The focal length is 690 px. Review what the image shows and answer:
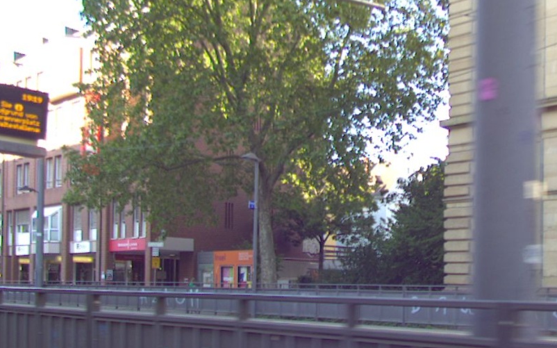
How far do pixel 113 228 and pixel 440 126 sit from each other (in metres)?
27.3

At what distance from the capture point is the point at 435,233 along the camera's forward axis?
25.9m

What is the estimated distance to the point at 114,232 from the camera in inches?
1742

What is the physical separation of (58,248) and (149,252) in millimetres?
11089

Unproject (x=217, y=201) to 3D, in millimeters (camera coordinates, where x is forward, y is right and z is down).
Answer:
(36668, -3119, 1395)

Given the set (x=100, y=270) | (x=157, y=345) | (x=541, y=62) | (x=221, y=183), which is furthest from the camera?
(x=100, y=270)

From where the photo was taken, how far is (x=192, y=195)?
32.0 m

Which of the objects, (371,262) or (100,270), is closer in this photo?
(371,262)

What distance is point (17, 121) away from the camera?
8.89 meters

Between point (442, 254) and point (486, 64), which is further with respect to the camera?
point (442, 254)

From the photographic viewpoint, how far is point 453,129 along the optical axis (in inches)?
865

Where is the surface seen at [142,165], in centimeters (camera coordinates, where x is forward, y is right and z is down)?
(3168, -590, -28)

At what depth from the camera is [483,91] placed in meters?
2.61

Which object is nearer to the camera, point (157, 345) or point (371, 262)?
point (157, 345)

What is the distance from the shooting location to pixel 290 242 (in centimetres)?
4801

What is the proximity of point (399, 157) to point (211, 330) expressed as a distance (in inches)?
545

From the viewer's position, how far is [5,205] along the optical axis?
55.3m

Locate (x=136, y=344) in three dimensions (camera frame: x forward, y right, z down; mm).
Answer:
(14974, -3033, 3561)

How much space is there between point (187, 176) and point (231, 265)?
9.62 meters

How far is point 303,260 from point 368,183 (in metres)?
19.8

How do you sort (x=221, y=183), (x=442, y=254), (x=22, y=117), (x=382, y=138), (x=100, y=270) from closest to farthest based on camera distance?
(x=22, y=117), (x=442, y=254), (x=382, y=138), (x=221, y=183), (x=100, y=270)

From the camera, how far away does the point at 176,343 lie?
15280 millimetres

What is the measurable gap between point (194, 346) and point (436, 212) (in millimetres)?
15293
